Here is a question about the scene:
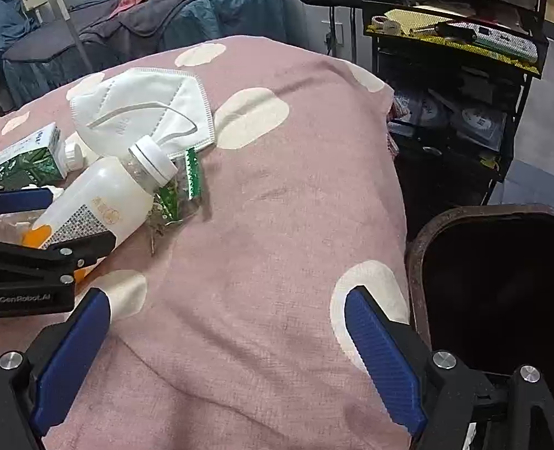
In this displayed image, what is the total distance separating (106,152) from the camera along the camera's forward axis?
0.759ft

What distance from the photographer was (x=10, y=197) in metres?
0.193

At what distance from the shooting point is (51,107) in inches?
16.11

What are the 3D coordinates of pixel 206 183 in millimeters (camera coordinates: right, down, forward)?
(-53, -31, 251)

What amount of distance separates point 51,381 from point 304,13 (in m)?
1.347

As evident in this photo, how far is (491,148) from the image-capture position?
56.4 cm

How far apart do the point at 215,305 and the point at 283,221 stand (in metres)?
0.064

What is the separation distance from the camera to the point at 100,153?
23.1cm

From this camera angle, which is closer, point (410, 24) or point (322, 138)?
point (322, 138)

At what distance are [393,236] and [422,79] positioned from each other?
59.2 cm

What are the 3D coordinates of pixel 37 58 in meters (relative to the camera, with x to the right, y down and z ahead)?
(-0.994, -0.703, 1.029)

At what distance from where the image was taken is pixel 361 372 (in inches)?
5.41

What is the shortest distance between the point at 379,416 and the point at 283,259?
95mm

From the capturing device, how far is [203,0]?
28.52 inches

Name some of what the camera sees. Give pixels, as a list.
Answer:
- dark bin (519,342)

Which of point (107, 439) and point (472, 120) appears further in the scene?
point (472, 120)

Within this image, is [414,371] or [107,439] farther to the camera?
[107,439]

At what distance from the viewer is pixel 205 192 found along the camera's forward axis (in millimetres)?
249
